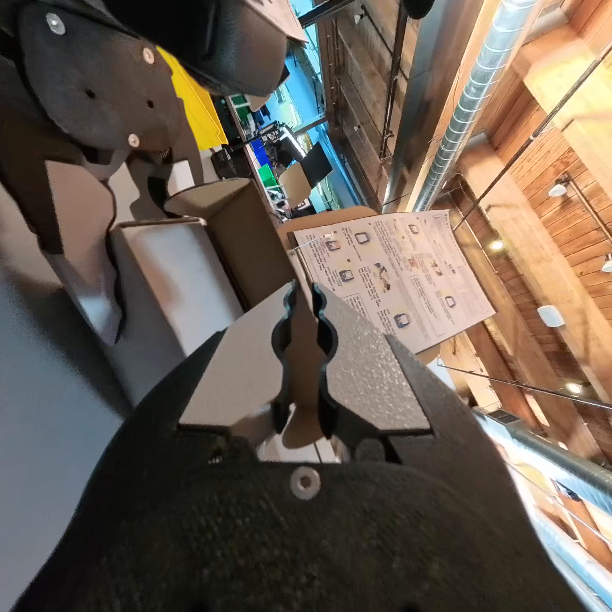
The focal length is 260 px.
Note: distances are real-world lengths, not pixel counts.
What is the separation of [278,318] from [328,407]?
4.2cm

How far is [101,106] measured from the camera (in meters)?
0.119

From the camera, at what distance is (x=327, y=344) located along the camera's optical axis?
0.345 ft

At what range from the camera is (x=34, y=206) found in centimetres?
11.0

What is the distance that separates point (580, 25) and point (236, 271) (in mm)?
3585

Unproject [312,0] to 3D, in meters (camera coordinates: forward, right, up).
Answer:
(4.844, 0.117, 5.757)

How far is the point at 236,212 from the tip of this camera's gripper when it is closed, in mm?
66

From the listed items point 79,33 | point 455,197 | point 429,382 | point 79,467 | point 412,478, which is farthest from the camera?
point 455,197

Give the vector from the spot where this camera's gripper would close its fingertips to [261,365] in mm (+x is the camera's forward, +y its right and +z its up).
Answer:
(-72, -14, -33)

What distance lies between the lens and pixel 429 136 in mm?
3316

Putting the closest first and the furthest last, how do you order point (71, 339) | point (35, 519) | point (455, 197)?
point (35, 519) < point (71, 339) < point (455, 197)

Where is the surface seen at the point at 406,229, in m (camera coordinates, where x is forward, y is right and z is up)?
(0.560, 0.220, 0.167)

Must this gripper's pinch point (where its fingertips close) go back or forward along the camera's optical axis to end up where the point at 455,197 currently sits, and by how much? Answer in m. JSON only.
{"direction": "forward", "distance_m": 4.186}

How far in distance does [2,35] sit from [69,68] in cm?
1.8

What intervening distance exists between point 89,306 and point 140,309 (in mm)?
26

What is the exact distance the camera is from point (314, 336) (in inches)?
7.59

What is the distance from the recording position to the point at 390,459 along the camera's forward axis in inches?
2.37

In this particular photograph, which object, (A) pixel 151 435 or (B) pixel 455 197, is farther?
(B) pixel 455 197

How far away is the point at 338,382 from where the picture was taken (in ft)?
0.248

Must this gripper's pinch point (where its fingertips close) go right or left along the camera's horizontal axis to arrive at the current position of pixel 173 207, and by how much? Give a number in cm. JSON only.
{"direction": "left", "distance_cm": 8.6}

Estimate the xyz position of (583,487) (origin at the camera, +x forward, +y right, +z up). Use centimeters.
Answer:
(290.8, 313.9, -205.6)

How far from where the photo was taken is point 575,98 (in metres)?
1.967

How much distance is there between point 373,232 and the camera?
0.520 meters

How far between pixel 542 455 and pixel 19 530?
5.104 metres

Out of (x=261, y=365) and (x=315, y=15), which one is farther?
(x=315, y=15)

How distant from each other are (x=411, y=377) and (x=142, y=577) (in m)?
0.071

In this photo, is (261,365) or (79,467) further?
(79,467)
